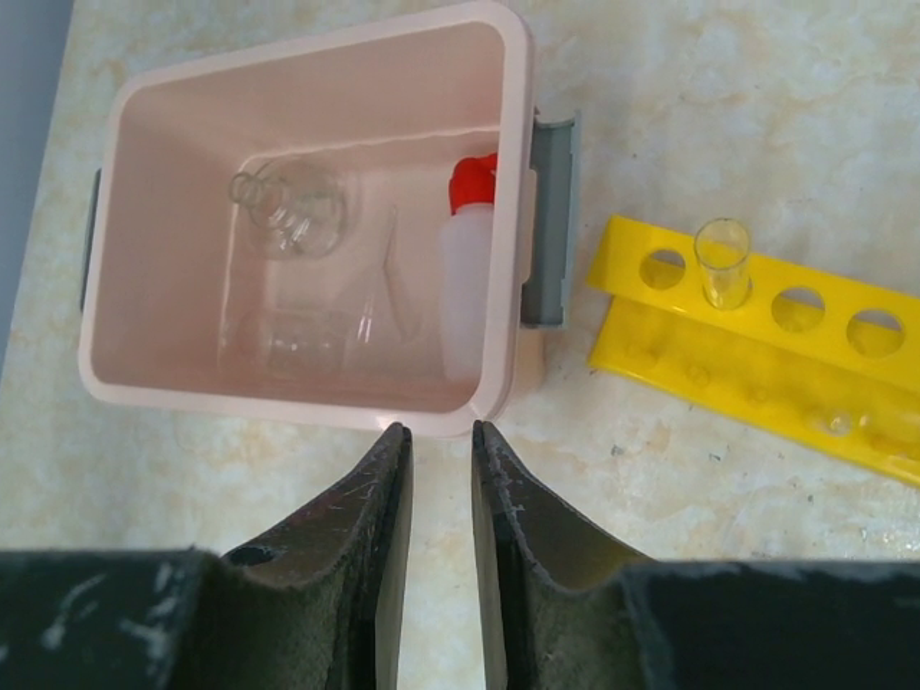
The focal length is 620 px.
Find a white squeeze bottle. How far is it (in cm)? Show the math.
Position in the image: (465, 237)
Edges: (455, 379), (471, 158)
Size in pixels = √((471 - 455)² + (379 - 158)²) = 222 px
Actual size ≈ 14.6 cm
Depth = focal length · actual size / size in pixels = 620 · 14.6 / 222 = 40.8 cm
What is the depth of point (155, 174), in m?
0.423
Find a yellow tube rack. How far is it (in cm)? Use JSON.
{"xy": [900, 381], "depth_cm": 26.2}
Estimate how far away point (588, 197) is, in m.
0.419
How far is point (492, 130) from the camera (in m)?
0.408
